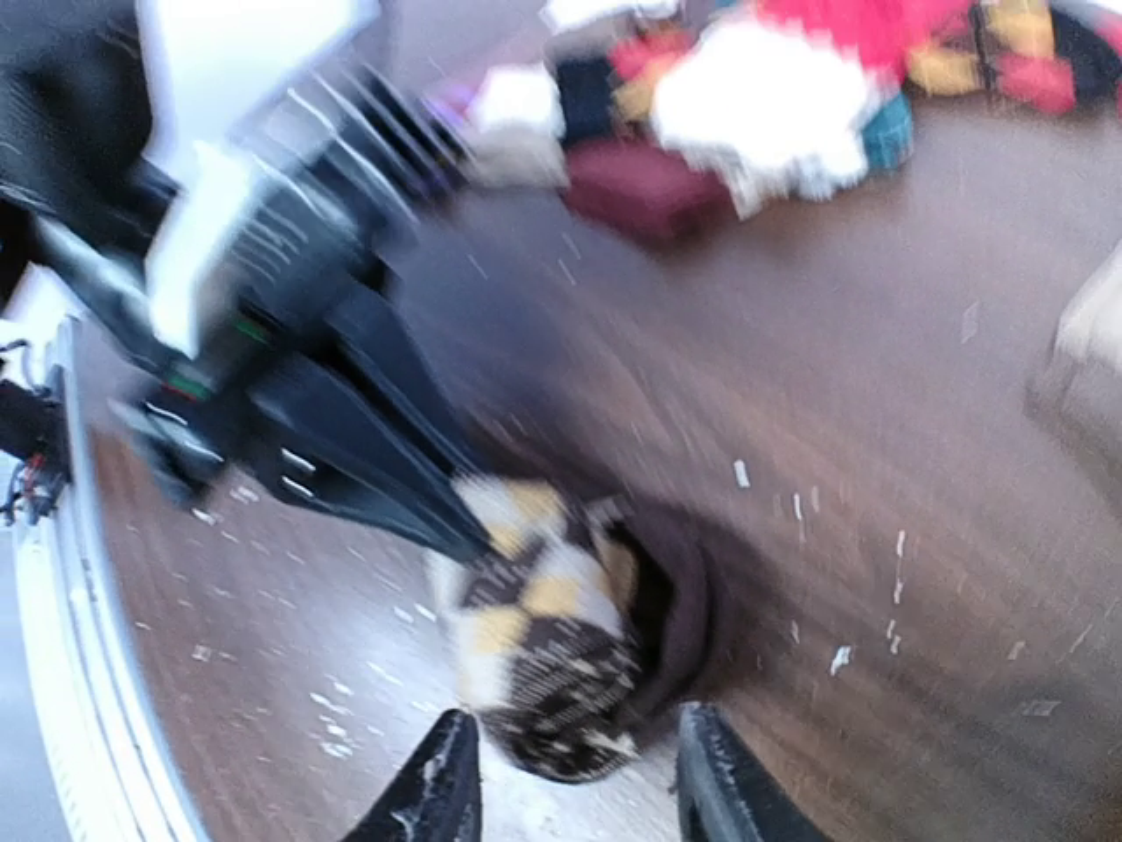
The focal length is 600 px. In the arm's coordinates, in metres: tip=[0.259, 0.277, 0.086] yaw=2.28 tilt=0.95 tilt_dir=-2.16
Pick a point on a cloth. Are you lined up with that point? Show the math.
Cloth: at (765, 109)
Going straight down, the gripper lands at: (676, 720)
Offset right in the picture ≈ 0.067 m
Offset up in the picture ≈ 0.214 m
Picture right, in the arm's axes = (cos(yaw), sin(yaw)) = (cos(2.28), sin(2.28)) = (-0.651, 0.759)
Picture up, in the arm's axes = (-sin(yaw), cos(yaw)) = (-0.759, -0.651)
Move = offset right × picture right + offset up × picture up = 0.067 × (-0.651, 0.759) + 0.214 × (-0.759, -0.651) = (-0.206, -0.088) m
Target = tip + move = (0.259, 0.277) + (-0.206, -0.088) = (0.053, 0.189) m
Distance to move = √((-0.206)² + (-0.088)²) = 0.224 m
Lined up (within 0.02 m)? 0.224 ≥ 0.02, so no
